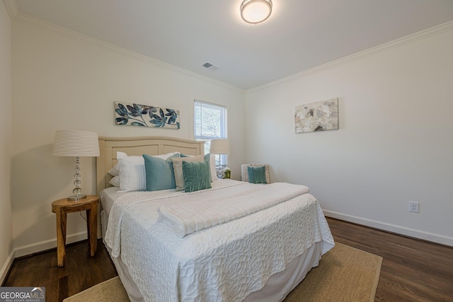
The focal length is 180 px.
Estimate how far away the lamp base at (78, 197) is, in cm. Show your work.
Edge pixels: (68, 200), (85, 194)
True span ≈ 18.6 cm
Span in the image = sqrt((85 - 68)^2 + (200 - 194)^2) = 18 px
Distance from the camera = focal length * true span / span in the image = 180 * 18.6 / 18 = 186.0 cm
